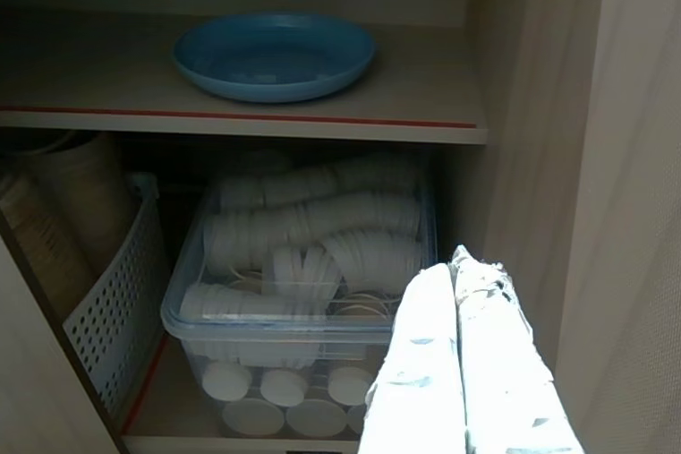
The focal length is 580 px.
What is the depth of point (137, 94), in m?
0.539
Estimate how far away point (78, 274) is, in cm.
67.2
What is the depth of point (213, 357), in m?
0.647
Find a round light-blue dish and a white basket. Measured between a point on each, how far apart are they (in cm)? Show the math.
Round light-blue dish: at (271, 58), depth ≈ 61.8 cm
White basket: at (112, 327), depth ≈ 72.7 cm
Gap in the image plane ≈ 37.1 cm
Depth gap = 72.7 − 61.8 = 10.9 cm
Straight-line distance = √(gap in the image plane² + depth gap²) = √(37.1² + 10.9²) = 38.7 cm
